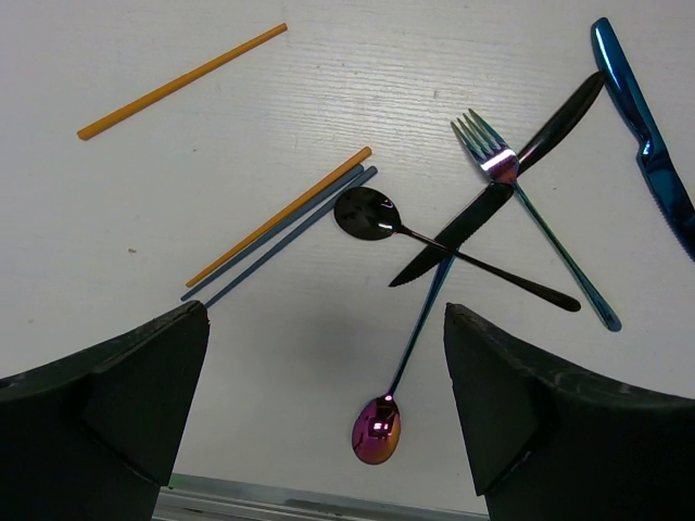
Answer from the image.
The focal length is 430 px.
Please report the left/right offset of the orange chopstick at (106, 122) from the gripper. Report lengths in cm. 18.4 cm to the left
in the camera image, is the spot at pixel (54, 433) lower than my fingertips Yes
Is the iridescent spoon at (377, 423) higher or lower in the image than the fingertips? Lower
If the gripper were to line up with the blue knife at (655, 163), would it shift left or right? Right
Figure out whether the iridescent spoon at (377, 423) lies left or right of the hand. Right
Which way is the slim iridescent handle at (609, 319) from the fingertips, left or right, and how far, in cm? 22.0 cm to the right
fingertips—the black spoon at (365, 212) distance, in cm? Approx. 18.2 cm
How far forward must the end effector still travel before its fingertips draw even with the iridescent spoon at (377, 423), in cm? Approx. 3.8 cm
